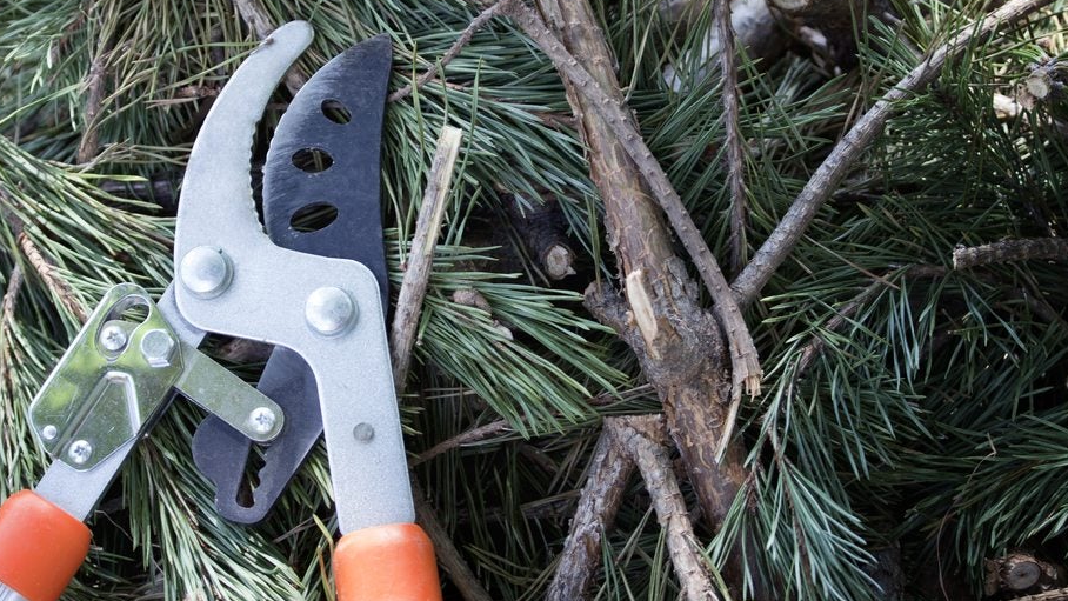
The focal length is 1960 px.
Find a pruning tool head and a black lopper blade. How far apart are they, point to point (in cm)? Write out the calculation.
Pruning tool head: pixel (296, 278), depth ≈ 69.2 cm
Black lopper blade: pixel (314, 227), depth ≈ 73.7 cm
Offset across the image ≈ 1.7 cm
Depth offset = 73.7 - 69.2 = 4.5 cm
Total distance = sqrt(offset across the image^2 + depth offset^2) = sqrt(1.7^2 + 4.5^2) = 4.8 cm
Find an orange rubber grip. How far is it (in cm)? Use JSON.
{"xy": [31, 547], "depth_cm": 66.6}
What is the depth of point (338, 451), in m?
0.67
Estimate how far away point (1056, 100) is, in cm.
71.2
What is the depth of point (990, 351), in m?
0.72
